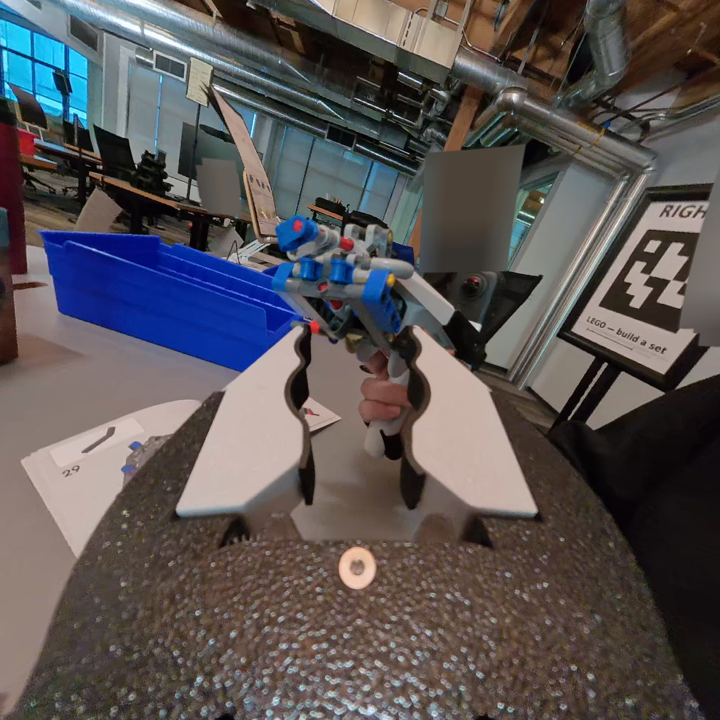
The camera depth at pixel [539, 292] is 12 feet.
Measured from the camera, pixel [248, 53] sits behind pixel [697, 143] by 6 feet.
From the lens, pixel [655, 402] is about 1 foot away.
The camera depth at pixel [666, 62] is 8 feet.
